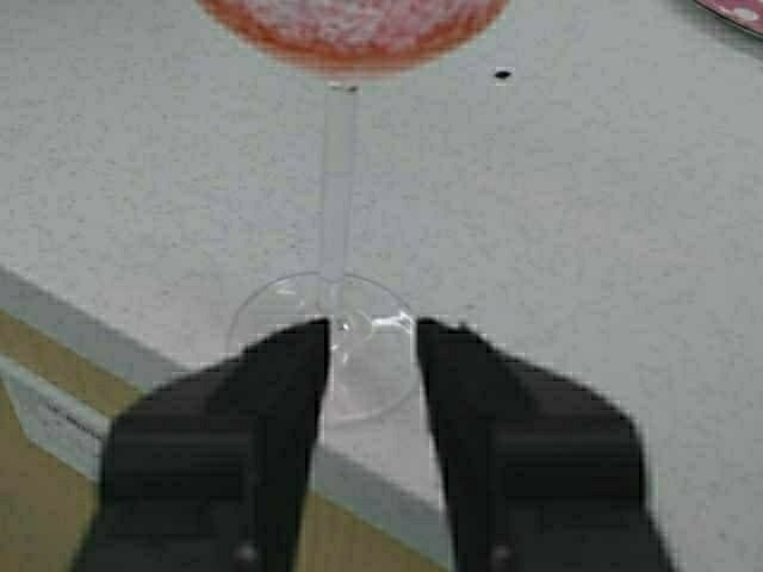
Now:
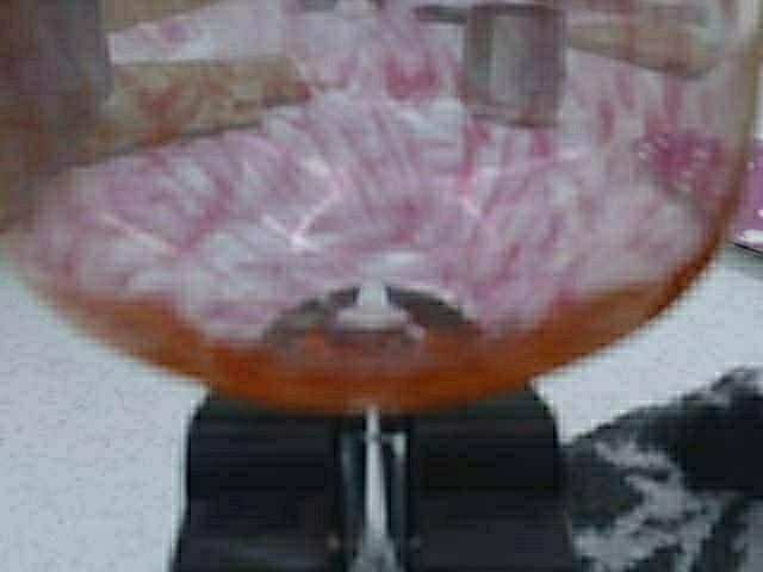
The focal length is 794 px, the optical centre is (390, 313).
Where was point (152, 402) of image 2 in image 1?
[227, 63]
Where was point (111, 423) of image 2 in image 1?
[198, 72]
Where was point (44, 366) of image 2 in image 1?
[150, 31]
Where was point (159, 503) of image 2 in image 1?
[228, 121]
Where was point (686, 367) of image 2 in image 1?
[635, 90]
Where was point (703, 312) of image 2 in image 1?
[669, 56]
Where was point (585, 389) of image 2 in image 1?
[551, 94]
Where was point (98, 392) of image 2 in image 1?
[189, 52]
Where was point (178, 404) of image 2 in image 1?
[246, 67]
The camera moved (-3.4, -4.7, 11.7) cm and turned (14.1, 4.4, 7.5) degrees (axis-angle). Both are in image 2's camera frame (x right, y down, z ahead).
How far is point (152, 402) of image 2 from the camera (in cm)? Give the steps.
Match in image 1: (227, 63)
Lens distortion: small
Corrected for the turn = (227, 63) rotated by (-14.1, -4.4, -7.5) degrees = (152, 289)
Shift in y = 289 - 402 = -113 px
Pixels from centre = 289 - 313 = -24 px
Depth = (focal length * move down - pixels from centre * move ahead) / shift = (794 * (-4.7) - (-24) * 11.7) / (-113) = (-3731.8 - (-280.8)) / (-113) = -3451 / (-113) = 30.5 cm
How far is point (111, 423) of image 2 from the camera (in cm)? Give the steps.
Match in image 1: (198, 72)
Lens distortion: small
Corrected for the turn = (198, 72) rotated by (-14.1, -4.4, -7.5) degrees = (124, 301)
Shift in y = 301 - 423 = -122 px
Pixels from centre = 301 - 313 = -12 px
Depth = (focal length * move down - pixels from centre * move ahead) / shift = (794 * (-4.7) - (-12) * 11.7) / (-122) = (-3731.8 - (-140.4)) / (-122) = -3591.4 / (-122) = 29.4 cm
